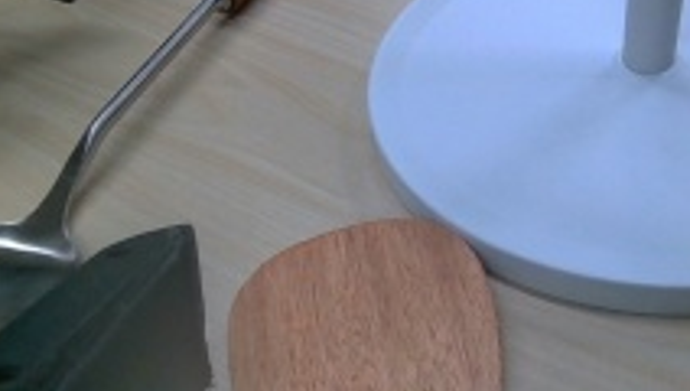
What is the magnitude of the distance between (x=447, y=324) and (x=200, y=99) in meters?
0.159

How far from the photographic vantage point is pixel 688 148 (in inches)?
8.26

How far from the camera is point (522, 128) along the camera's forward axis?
233 millimetres

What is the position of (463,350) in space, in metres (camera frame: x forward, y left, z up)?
(0.184, -0.032, -0.041)

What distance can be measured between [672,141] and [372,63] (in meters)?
0.128

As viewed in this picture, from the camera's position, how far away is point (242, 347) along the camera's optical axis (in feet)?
0.661

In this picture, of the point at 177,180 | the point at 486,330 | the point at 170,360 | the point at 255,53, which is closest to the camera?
the point at 170,360

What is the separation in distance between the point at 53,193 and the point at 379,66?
0.416 feet

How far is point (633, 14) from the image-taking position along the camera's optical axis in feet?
0.753

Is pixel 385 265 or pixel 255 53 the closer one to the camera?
pixel 385 265

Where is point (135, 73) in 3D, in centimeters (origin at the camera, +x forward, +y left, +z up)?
(30.4, 8.4, 5.0)

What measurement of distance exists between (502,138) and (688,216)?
0.216ft

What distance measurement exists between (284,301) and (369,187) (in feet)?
0.180

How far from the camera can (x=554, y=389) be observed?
0.580 ft

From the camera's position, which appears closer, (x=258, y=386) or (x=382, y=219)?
(x=258, y=386)

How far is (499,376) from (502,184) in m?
0.065

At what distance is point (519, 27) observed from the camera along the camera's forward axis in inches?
10.79

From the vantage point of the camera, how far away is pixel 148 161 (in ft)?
0.917

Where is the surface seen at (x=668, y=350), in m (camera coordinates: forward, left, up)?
(0.176, -0.086, -0.041)

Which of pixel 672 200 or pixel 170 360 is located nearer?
pixel 170 360

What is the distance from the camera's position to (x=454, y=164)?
228mm

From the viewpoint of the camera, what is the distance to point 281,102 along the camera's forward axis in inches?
11.32

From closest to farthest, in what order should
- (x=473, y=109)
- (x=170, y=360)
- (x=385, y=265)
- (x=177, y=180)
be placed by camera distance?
(x=170, y=360)
(x=385, y=265)
(x=473, y=109)
(x=177, y=180)
